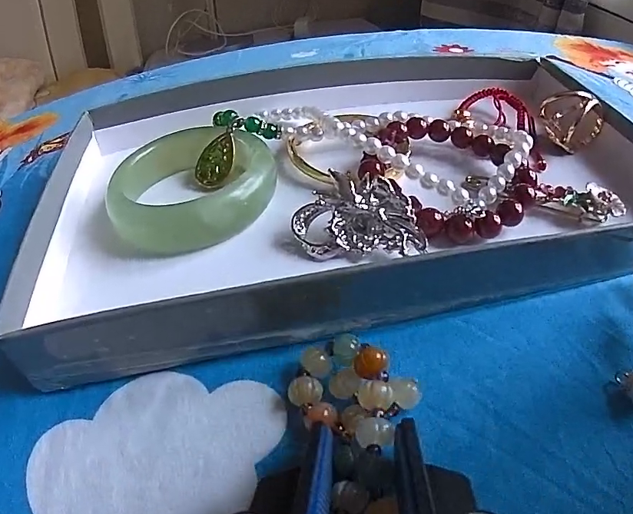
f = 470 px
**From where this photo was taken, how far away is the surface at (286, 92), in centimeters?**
26.7 cm from the camera.

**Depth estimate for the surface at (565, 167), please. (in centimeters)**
The depth is 22.6 cm.

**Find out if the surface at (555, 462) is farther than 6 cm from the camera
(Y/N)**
Y

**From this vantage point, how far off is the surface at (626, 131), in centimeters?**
The depth is 21.3 cm.

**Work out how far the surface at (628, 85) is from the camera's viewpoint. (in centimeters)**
The surface at (628, 85) sits about 34.5 cm away.

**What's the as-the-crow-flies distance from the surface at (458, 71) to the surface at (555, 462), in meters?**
Just about 0.240 m.

